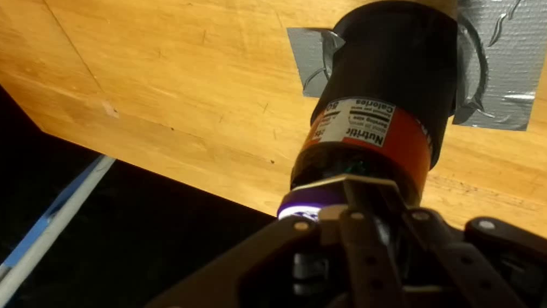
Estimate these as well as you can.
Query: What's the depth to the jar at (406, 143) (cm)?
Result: about 19.8 cm
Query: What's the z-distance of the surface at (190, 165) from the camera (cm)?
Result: about 58.2 cm
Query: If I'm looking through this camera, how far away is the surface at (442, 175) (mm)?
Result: about 356 mm
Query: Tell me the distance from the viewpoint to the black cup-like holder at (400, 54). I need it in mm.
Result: about 227 mm
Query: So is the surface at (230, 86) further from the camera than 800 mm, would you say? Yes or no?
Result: no
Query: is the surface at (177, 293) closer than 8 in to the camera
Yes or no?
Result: yes
